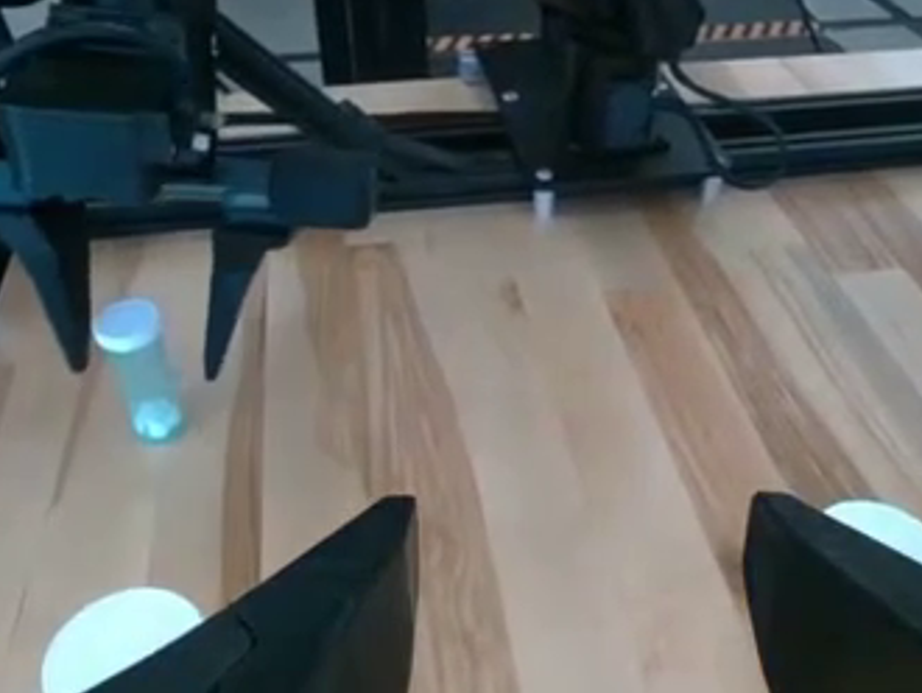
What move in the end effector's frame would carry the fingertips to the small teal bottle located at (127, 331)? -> 0.162 metres left, 0.056 metres down and 0.254 metres forward
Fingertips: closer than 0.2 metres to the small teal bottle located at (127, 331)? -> no
